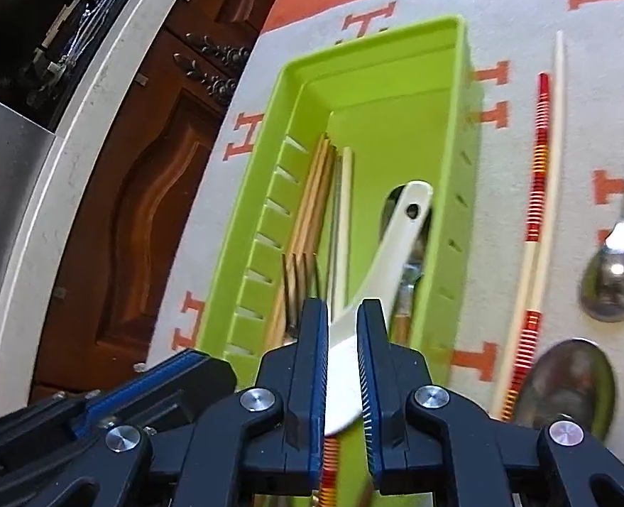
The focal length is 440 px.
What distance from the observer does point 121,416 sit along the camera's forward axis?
12.5 cm

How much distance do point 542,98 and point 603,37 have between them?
5.6 cm

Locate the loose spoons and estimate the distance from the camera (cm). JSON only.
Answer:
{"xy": [612, 285], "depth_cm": 14.2}

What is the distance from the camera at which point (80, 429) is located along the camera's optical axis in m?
0.131

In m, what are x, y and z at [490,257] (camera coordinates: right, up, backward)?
(0.079, -0.003, -0.183)

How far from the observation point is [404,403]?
84mm

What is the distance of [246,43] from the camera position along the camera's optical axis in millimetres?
550

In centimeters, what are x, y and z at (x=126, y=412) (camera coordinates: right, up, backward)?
(-6.0, -5.2, -12.6)

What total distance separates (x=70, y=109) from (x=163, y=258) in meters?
0.196

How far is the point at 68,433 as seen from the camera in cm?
13.7

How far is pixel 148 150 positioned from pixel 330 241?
0.998ft

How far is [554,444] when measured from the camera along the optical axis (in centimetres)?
6.5

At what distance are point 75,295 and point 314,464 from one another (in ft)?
1.289

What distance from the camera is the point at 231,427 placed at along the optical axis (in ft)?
0.251

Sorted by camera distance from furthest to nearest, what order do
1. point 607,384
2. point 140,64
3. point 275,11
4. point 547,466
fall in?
point 140,64 > point 275,11 > point 607,384 > point 547,466

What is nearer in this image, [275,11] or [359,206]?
[359,206]

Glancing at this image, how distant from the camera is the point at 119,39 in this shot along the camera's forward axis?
38.6 centimetres

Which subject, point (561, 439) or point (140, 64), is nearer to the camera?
point (561, 439)
